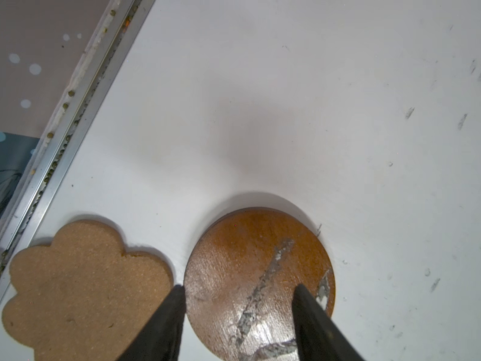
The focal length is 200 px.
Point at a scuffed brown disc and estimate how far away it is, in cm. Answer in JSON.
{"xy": [257, 253], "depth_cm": 14.6}
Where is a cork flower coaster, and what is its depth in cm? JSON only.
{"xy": [92, 290], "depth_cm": 15.1}
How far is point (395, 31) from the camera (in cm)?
15.0
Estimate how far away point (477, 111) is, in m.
0.152
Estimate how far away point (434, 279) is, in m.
0.156
